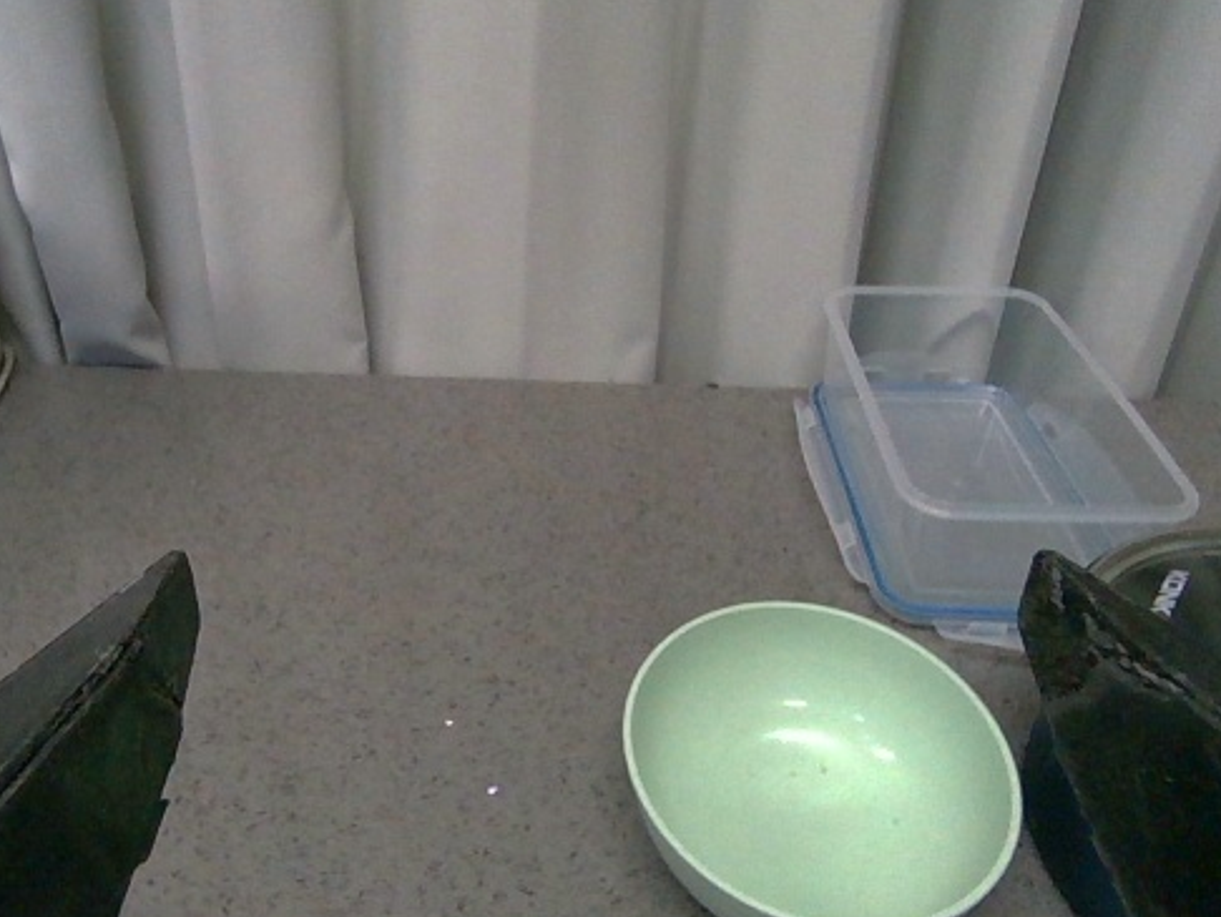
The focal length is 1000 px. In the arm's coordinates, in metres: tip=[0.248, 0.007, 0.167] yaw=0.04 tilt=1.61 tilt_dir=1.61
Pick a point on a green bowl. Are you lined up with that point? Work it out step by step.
Green bowl: at (822, 757)
Spot straight below the gripper: below the picture
Error right in the picture ≈ 0.113 m
Error up in the picture ≈ 0.206 m
Picture right, in the arm's axes = (cos(yaw), sin(yaw)) = (cos(0.04), sin(0.04)) = (0.999, 0.040)
Picture up, in the arm's axes = (-sin(yaw), cos(yaw)) = (-0.040, 0.999)
Move = error right · picture right + error up · picture up = 0.113 · (0.999, 0.040) + 0.206 · (-0.040, 0.999) = (0.105, 0.210) m
Target = tip + move = (0.248, 0.007) + (0.105, 0.210) = (0.353, 0.217) m
Distance to move = √(0.105² + 0.210²) = 0.235 m
Lined up (within 0.02 m)? 0.235 ≥ 0.02, so no
